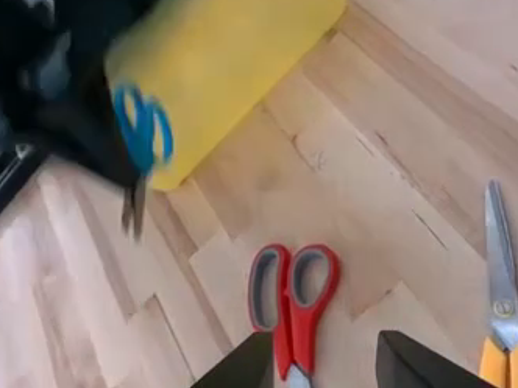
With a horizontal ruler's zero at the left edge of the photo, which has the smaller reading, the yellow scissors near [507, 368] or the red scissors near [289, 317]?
the red scissors
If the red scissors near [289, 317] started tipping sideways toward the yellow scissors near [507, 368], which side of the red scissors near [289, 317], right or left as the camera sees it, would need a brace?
right
